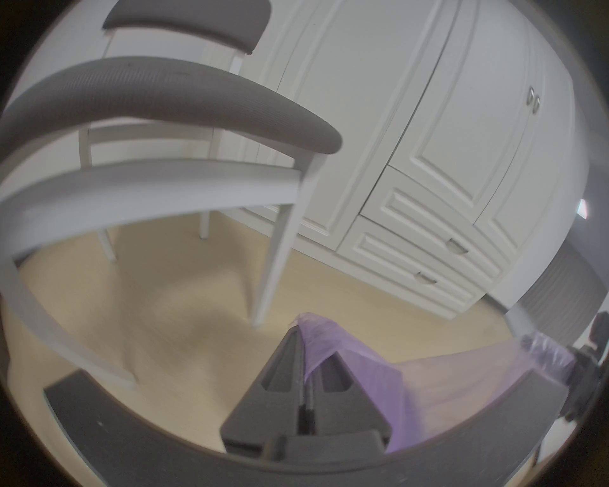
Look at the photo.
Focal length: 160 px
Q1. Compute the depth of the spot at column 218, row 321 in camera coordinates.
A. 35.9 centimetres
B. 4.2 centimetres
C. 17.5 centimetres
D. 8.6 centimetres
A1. A.

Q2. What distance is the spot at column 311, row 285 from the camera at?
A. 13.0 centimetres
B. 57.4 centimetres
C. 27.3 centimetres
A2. B.

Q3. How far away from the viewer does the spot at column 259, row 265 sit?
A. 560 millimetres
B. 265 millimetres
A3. A.

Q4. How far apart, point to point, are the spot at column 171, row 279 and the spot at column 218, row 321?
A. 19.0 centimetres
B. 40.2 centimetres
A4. A.

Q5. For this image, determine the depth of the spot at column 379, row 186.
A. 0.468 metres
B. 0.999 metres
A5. A.

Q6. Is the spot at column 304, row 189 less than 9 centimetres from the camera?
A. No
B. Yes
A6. A.

